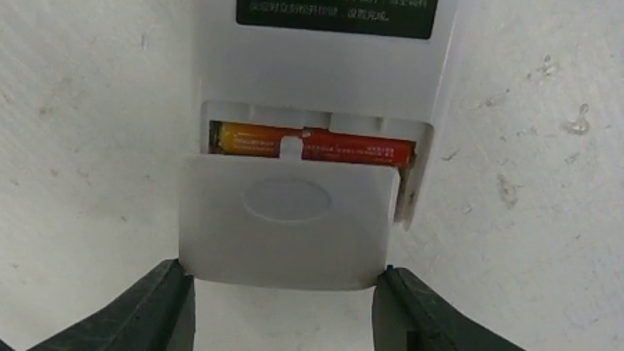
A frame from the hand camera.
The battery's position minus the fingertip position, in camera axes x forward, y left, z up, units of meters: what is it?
-0.019, 0.010, 0.031
